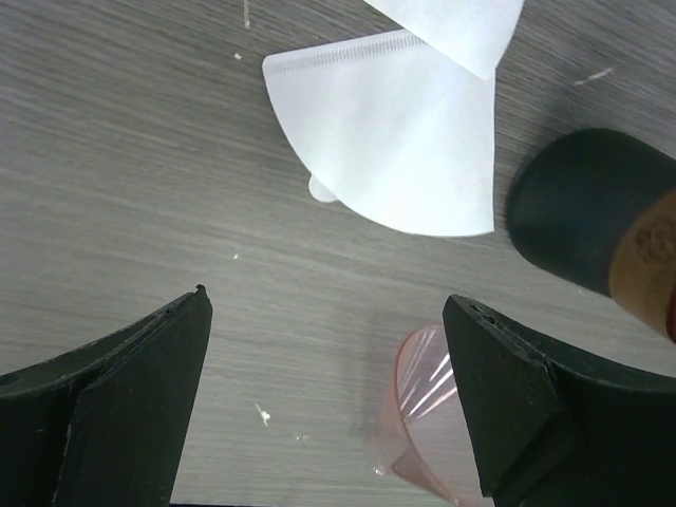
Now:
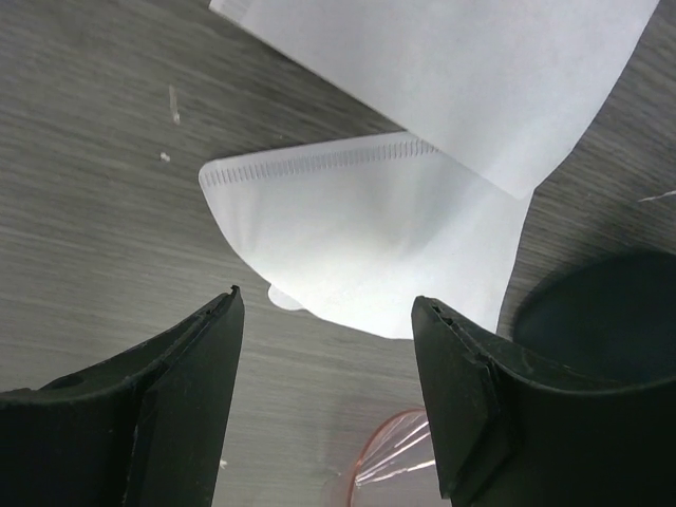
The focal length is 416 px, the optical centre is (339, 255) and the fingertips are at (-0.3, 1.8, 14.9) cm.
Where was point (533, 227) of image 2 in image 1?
[502, 112]
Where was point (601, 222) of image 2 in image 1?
[550, 105]
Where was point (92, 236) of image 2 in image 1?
[178, 131]
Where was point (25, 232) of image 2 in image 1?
[129, 129]
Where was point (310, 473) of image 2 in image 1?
[348, 430]
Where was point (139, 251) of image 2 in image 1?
[212, 145]
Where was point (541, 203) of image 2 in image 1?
[503, 89]
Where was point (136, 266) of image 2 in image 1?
[208, 160]
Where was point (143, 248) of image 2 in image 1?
[214, 142]
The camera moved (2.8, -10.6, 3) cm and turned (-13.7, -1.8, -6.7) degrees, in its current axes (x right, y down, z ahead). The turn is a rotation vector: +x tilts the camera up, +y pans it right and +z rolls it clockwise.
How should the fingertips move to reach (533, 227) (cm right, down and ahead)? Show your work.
Match in image 1: (502, 112)
Lens distortion: small
With the camera's turn undone = (502, 112) rotated by (13.7, 1.8, 6.7) degrees = (562, 10)
Shift in y = 10 − 227 = -217 px
Pixels from centre = 10 − 255 = -245 px
Depth = (focal length × move down − pixels from centre × move ahead) ÷ shift = (416 × (-10.6) − (-245) × 3) ÷ (-217) = (-4409.6 − (-735)) ÷ (-217) = -3674.6 ÷ (-217) = 16.9 cm
Right of the camera = (x − centre x) × depth ÷ focal length = (533 − 339) × 16.9 ÷ 416 = 7.9 cm
Down from the camera = (y − centre y) × depth ÷ focal length = (227 − 255) × 16.9 ÷ 416 = -1.1 cm
From the fingertips = (right, down, depth) − fingertips = (7.9, -1.1, 16.9) − (-0.3, 1.8, 14.9) = (8.2, -2.9, 2.0) cm
If I closed now, would that point be between the fingertips? no
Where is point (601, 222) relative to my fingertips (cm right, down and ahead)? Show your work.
Match in image 1: (550, 105)
Lens distortion: small
With the camera's turn undone = (550, 105) rotated by (13.7, 1.8, 6.7) degrees = (618, 7)
Shift in y = 7 − 222 = -215 px
Pixels from centre = 7 − 255 = -248 px
Depth = (focal length × move down − pixels from centre × move ahead) ÷ shift = (416 × (-10.6) − (-248) × 3) ÷ (-215) = (-4409.6 − (-744)) ÷ (-215) = -3665.6 ÷ (-215) = 17.0 cm
Right of the camera = (x − centre x) × depth ÷ focal length = (601 − 339) × 17.0 ÷ 416 = 10.7 cm
Down from the camera = (y − centre y) × depth ÷ focal length = (222 − 255) × 17.0 ÷ 416 = -1.3 cm
From the fingertips = (right, down, depth) − fingertips = (10.7, -1.3, 17.0) − (-0.3, 1.8, 14.9) = (11.0, -3.1, 2.1) cm
If I closed now, would that point be between the fingertips? no
